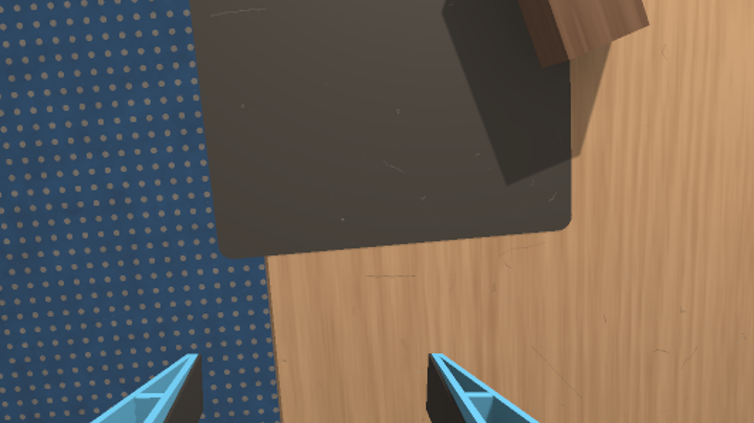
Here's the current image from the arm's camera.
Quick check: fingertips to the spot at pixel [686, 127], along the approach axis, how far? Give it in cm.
15.0cm more.
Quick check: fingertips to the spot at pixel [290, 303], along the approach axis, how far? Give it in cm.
14.7cm more.
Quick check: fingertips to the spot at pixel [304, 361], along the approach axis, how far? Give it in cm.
14.7cm more.
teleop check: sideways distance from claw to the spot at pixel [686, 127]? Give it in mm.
Roughly 210mm right.
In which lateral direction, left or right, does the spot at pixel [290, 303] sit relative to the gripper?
Left!
